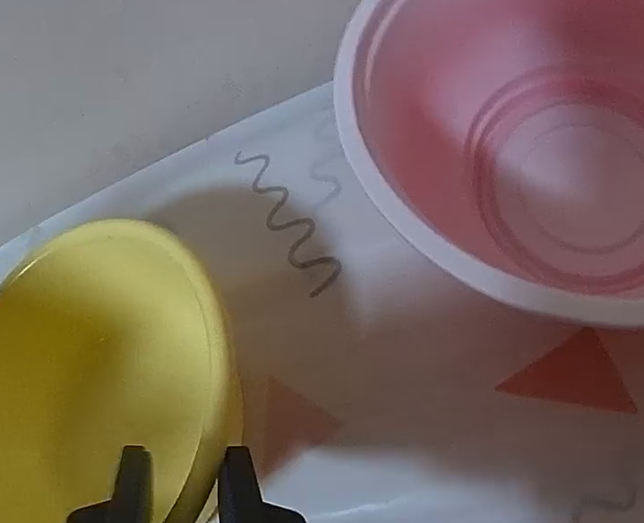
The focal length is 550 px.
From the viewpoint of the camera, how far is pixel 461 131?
15.7 centimetres

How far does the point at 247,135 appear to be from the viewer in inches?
8.39

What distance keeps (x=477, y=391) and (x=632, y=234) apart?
6.1 centimetres

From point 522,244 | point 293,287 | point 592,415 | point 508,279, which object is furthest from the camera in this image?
point 293,287

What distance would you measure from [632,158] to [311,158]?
108mm

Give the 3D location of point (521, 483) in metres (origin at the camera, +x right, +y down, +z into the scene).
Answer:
(0.050, 0.050, 0.118)

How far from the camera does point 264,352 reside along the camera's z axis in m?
0.16

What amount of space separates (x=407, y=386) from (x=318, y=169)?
0.268 feet

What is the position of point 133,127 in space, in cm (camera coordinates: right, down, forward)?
(-8.3, -6.2, 23.4)

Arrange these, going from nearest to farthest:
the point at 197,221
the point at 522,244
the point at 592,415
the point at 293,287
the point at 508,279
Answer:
the point at 508,279 < the point at 592,415 < the point at 522,244 < the point at 293,287 < the point at 197,221

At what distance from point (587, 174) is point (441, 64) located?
2.05 inches

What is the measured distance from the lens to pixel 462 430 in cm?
13.0

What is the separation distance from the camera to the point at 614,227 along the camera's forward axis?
0.14 metres

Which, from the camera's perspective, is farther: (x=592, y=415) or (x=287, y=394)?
(x=287, y=394)

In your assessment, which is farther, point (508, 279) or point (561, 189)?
point (561, 189)

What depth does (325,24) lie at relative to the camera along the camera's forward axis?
0.712ft

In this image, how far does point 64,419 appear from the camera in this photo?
0.17m

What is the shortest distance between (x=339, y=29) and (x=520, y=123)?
95mm

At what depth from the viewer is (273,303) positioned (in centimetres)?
17.0

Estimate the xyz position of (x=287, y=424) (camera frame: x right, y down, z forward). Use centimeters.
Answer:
(-0.9, 4.5, 14.9)

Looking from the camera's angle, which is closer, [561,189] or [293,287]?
[561,189]

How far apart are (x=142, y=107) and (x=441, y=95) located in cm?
13.8

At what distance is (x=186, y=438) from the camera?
0.15 meters
